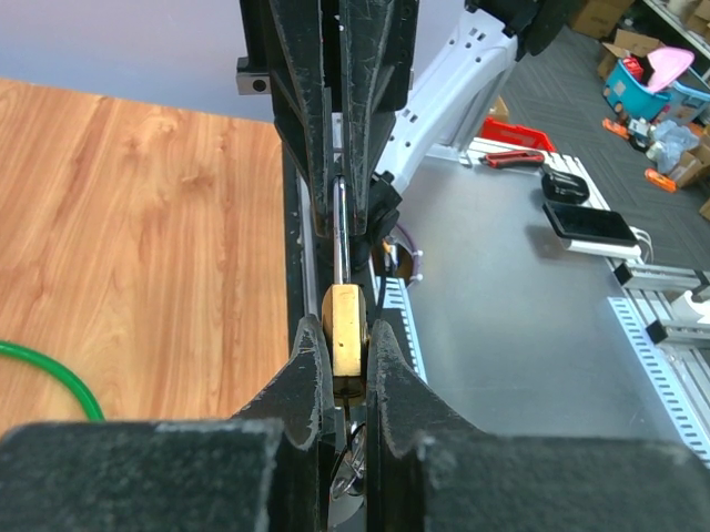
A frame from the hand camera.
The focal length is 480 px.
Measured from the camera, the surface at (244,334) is 0.512 m away.
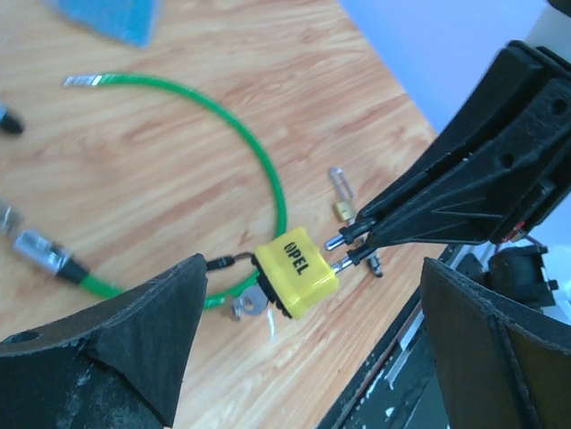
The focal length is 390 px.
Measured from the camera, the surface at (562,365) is 0.060 m away.
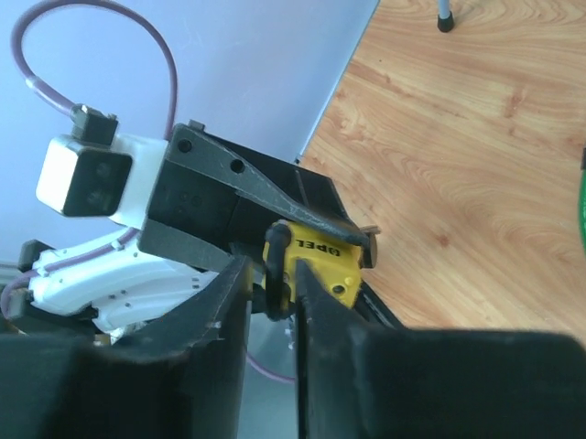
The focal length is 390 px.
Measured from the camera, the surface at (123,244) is 0.400 m away.
